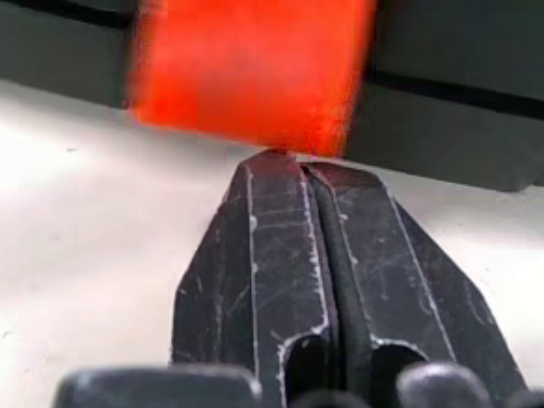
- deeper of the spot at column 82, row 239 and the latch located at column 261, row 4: spot at column 82, row 239
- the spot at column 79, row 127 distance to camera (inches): 5.2
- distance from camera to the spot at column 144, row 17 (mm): 102
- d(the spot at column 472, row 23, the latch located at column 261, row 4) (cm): 2.8
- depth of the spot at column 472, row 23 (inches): 3.8
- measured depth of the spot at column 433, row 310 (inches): 2.6
